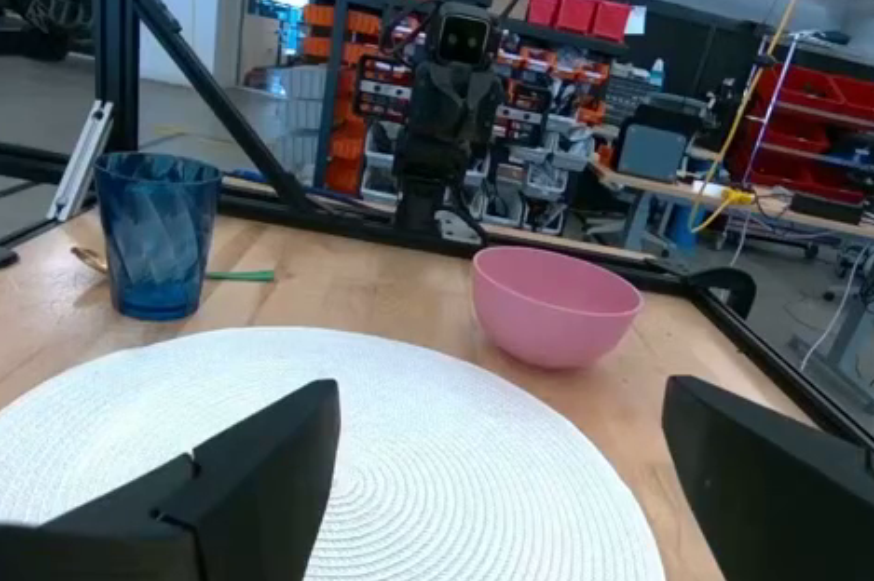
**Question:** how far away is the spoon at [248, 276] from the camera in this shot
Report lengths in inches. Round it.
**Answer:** I'd say 23 in.

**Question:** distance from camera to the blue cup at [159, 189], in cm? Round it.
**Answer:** Maybe 43 cm.

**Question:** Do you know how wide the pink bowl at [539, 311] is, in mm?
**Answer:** 127 mm, roughly.

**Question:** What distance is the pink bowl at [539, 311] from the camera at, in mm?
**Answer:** Roughly 463 mm from the viewpoint.

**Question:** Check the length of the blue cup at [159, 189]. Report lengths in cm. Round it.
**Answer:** Looks like 13 cm.

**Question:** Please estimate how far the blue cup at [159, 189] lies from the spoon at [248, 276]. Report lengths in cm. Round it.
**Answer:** Roughly 16 cm.

